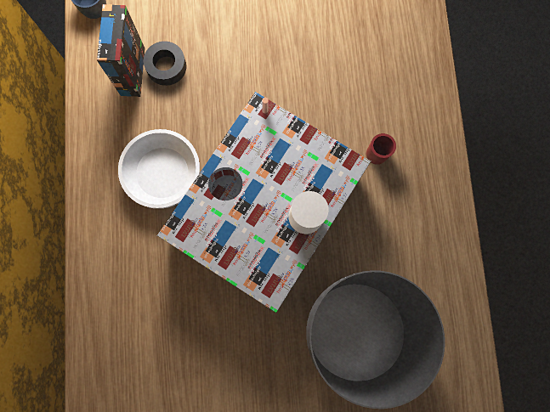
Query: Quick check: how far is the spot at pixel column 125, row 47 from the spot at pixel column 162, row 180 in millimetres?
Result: Roughly 175 mm
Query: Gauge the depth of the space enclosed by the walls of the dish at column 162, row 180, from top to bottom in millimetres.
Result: Roughly 22 mm
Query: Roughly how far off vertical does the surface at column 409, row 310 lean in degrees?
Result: Roughly 7 deg
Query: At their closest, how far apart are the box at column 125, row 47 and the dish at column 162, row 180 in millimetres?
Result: Roughly 64 mm
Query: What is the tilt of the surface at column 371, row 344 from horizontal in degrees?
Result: Roughly 0 deg
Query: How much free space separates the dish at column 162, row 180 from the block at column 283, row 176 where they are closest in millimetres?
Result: Roughly 8 mm
